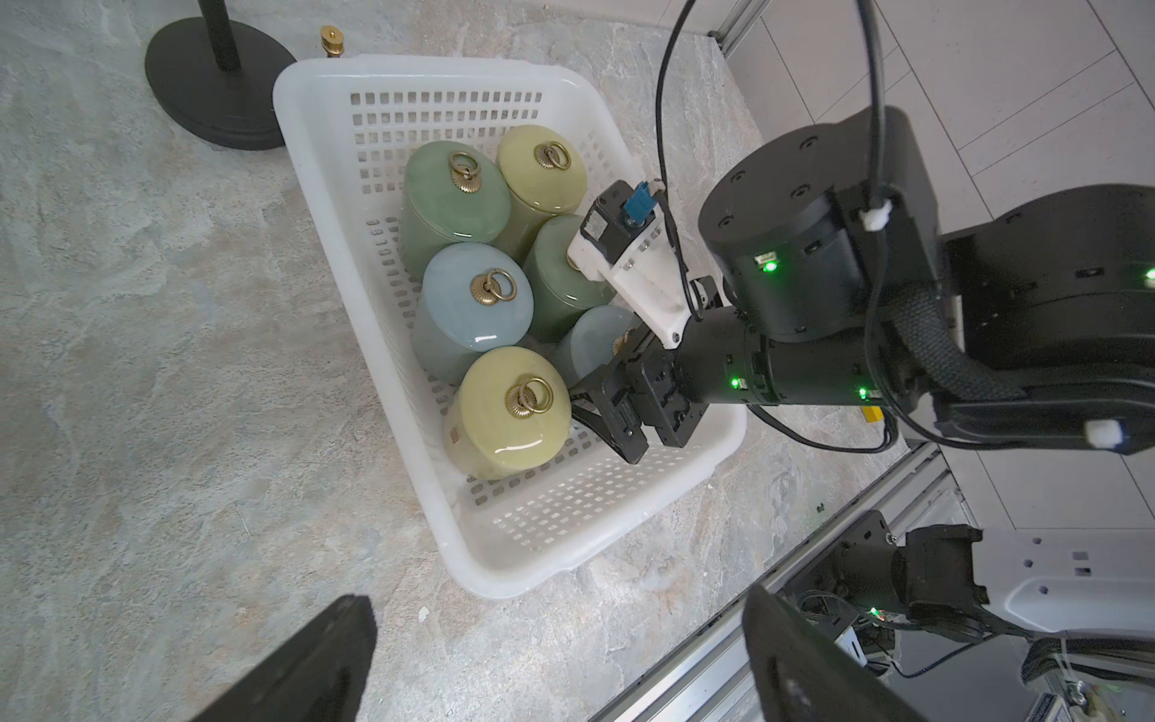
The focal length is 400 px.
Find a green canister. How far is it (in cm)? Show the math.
Pixel: (455, 206)
Edge pixels: (400, 223), (499, 171)
Size in pixels = √((499 - 400)² + (223 - 171)²) = 112 px
True size ≈ 8.6 cm
Depth = focal length × true size / size in pixels = 400 × 8.6 / 112 = 30.7 cm
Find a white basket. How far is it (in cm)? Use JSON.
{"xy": [519, 527], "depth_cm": 28.9}
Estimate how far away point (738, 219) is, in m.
0.162
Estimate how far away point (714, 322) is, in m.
0.238
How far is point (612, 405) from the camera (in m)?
0.258
